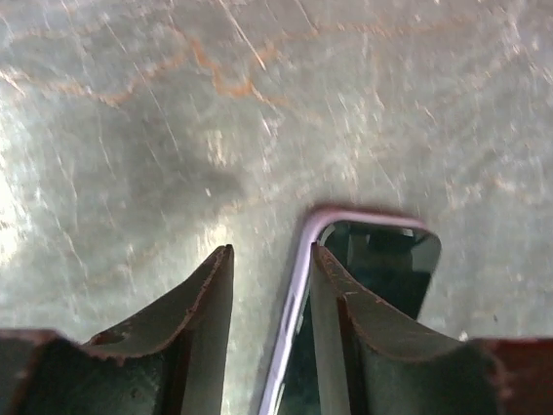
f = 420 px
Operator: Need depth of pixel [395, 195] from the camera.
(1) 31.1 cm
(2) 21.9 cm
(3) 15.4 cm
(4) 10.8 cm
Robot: (2)
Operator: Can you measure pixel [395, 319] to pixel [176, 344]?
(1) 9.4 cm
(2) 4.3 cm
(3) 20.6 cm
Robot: (2)
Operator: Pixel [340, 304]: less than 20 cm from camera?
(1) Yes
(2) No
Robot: (1)
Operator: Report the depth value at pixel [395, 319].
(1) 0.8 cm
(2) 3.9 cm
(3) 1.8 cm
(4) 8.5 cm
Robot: (4)
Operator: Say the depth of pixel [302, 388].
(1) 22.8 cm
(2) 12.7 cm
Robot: (1)
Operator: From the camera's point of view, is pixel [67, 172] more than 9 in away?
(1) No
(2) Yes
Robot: (1)
